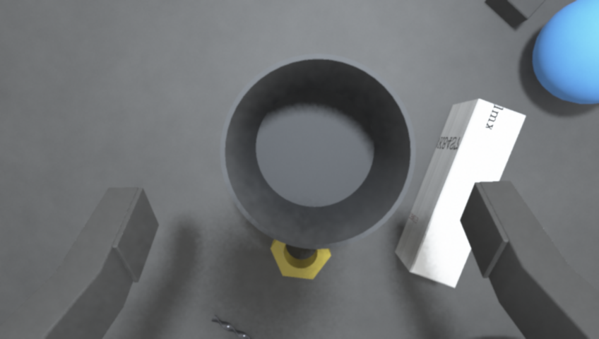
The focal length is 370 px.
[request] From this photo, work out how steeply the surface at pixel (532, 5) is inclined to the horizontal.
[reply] about 0 degrees
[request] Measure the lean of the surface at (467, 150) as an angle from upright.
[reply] about 90 degrees
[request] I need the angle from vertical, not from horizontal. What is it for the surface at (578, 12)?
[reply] about 28 degrees
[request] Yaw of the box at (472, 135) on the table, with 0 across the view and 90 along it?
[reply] about 70 degrees
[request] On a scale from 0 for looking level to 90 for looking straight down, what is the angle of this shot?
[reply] about 85 degrees
